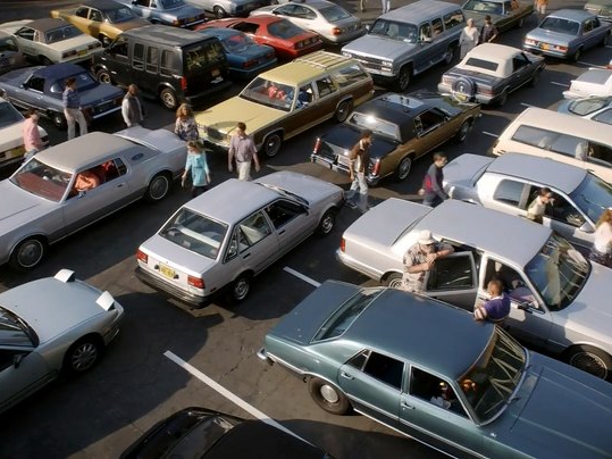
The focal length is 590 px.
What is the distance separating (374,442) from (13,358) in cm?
475

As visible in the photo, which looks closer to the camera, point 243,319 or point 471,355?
point 471,355

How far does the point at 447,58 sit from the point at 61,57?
39.4 ft

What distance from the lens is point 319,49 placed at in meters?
19.7

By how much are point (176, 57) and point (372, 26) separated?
6612 mm

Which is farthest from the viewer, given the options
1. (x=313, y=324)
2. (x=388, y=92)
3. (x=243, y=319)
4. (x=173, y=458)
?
(x=388, y=92)

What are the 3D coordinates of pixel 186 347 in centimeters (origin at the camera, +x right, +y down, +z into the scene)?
(-181, 179, 906)

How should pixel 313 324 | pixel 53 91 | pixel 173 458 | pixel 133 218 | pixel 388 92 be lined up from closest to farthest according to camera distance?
pixel 173 458, pixel 313 324, pixel 133 218, pixel 53 91, pixel 388 92

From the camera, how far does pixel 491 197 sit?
10.7m

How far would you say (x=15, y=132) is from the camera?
13.3 meters

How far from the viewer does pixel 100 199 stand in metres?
11.3

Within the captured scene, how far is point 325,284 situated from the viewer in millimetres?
8872

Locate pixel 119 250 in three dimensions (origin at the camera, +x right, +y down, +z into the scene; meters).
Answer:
(-3.51, 0.40, 11.23)

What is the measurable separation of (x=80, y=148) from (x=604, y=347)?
9562 mm

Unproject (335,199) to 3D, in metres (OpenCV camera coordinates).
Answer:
(0.57, -0.58, 11.37)

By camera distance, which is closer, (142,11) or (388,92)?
(388,92)

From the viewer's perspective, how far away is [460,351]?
6934 mm

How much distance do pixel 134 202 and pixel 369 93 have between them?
7.39 m

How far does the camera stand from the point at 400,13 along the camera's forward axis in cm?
1845

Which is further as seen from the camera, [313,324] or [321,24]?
[321,24]

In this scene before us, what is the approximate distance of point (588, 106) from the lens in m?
14.0

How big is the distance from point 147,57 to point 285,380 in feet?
35.6

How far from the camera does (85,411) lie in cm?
800
